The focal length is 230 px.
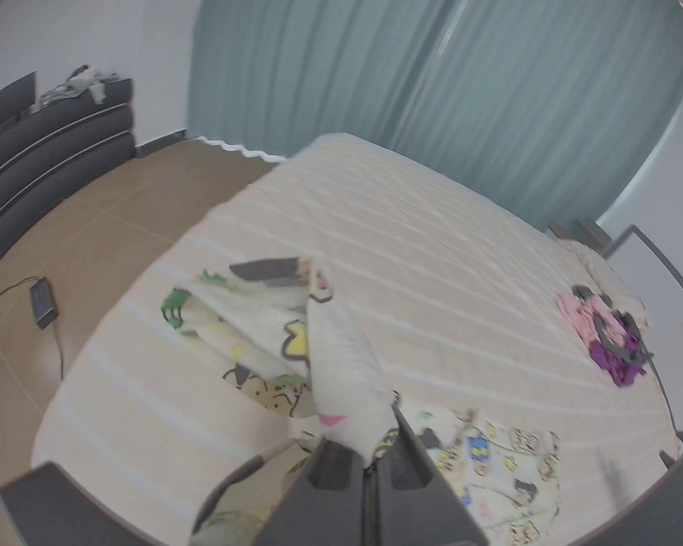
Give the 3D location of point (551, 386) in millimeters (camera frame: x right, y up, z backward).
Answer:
(426, -233, -324)

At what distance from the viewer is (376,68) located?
1060 millimetres

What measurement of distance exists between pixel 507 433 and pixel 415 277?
0.315 meters

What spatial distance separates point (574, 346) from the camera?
1.400 feet

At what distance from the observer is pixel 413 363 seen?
30.3 centimetres

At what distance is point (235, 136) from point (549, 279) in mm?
2145

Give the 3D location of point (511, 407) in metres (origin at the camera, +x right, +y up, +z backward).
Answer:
(0.273, -0.221, -0.279)

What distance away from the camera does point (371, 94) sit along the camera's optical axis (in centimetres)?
117.1

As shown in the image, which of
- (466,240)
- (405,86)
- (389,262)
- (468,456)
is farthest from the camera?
(405,86)

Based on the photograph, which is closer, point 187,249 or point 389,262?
point 187,249

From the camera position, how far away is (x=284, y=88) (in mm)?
1266

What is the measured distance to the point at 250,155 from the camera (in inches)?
65.06

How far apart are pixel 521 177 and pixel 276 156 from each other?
174.9cm

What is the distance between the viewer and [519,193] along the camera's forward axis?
4.178 feet

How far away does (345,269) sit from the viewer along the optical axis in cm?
40.2

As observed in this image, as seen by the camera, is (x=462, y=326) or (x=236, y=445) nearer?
(x=236, y=445)

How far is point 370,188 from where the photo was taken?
66.9 cm

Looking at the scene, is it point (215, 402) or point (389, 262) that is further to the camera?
point (389, 262)

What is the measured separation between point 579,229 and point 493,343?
1893 mm

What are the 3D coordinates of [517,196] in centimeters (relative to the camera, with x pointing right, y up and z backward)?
(120.7, 55.2, -129.2)

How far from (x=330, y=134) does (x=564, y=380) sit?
124.8 cm

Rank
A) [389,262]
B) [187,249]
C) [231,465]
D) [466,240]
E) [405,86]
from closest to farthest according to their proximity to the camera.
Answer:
[231,465] < [187,249] < [389,262] < [466,240] < [405,86]

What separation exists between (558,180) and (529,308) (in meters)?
1.396
